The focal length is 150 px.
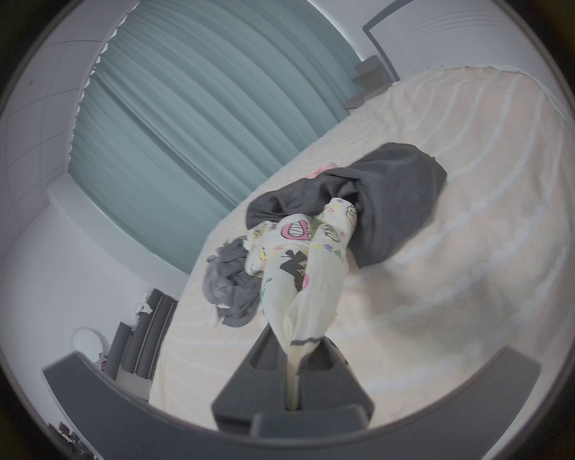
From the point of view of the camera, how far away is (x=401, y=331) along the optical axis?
136 mm

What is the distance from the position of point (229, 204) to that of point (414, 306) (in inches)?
61.80

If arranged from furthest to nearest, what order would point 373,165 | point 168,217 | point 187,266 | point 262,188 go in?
point 187,266, point 168,217, point 262,188, point 373,165

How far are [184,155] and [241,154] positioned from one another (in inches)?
20.91

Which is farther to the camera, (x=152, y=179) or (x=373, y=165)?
(x=152, y=179)

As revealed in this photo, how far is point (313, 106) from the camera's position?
39.70 inches

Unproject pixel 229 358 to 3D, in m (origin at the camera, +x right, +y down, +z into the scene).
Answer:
(-0.135, 0.300, 0.285)

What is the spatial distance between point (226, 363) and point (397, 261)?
0.411 meters

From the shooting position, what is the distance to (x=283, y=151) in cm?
122.2

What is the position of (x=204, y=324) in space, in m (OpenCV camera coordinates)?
(-0.290, 0.332, 0.450)

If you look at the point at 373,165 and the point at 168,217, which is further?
the point at 168,217

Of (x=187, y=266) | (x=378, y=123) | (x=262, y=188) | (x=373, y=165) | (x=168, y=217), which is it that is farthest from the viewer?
(x=187, y=266)

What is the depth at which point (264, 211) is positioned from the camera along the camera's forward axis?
0.388 meters

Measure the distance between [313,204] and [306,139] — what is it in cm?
115.9

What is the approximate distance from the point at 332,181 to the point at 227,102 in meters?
1.270

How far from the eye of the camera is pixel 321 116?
41.72 inches

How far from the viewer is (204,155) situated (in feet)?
3.871

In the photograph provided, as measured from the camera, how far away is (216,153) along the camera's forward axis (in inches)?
46.58

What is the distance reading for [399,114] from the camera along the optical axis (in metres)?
0.355

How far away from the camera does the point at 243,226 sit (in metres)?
0.779

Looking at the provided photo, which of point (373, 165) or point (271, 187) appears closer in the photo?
point (373, 165)

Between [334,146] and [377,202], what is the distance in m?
0.551

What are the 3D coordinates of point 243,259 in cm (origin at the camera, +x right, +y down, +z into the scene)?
(-10.7, 7.3, 36.7)
